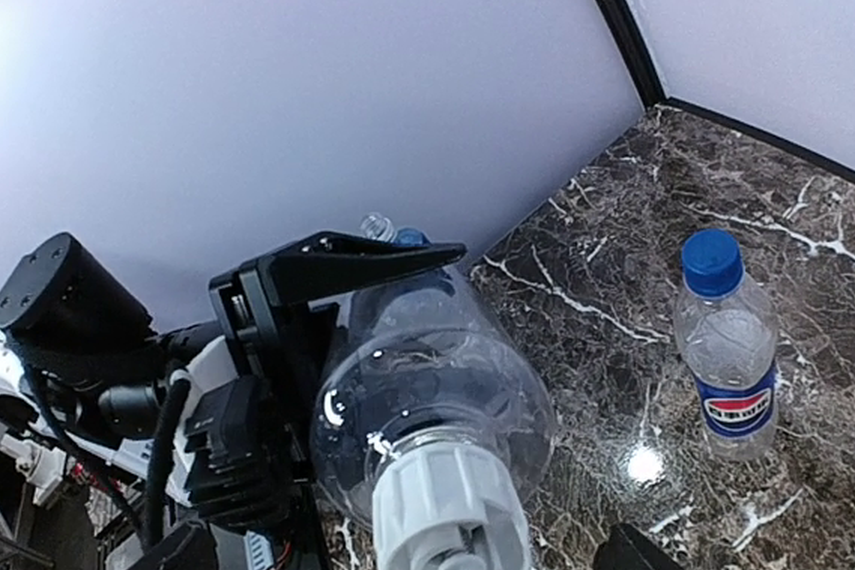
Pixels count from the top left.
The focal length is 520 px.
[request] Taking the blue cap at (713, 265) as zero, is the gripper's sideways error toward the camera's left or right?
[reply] left
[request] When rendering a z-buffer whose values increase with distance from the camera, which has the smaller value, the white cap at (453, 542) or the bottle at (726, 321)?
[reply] the white cap
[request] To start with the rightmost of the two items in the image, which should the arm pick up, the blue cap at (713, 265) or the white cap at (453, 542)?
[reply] the blue cap
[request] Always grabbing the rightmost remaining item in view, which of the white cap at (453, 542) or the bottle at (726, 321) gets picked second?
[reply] the white cap
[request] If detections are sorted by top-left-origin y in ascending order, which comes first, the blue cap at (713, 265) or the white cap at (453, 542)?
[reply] the blue cap
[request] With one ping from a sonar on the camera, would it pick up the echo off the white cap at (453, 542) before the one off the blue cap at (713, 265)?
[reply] yes
